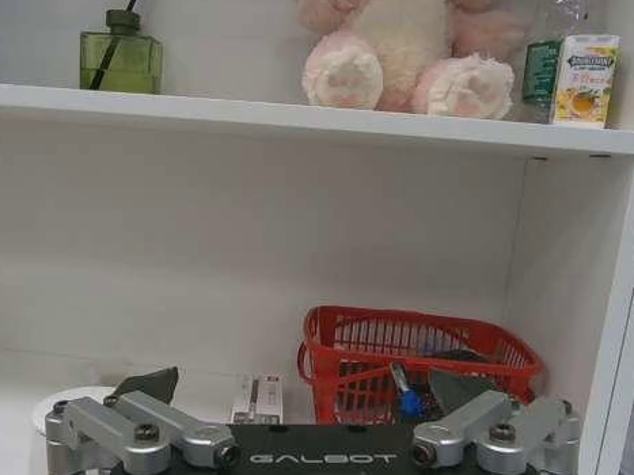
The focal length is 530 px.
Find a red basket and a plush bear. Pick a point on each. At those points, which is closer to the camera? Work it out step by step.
Red basket: pixel (401, 339), depth ~ 70.2 cm
Plush bear: pixel (416, 35), depth ~ 52.9 cm
Comparison: 52.9 < 70.2
Answer: plush bear
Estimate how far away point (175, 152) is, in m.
0.69
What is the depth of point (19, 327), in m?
0.75
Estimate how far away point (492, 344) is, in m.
0.67
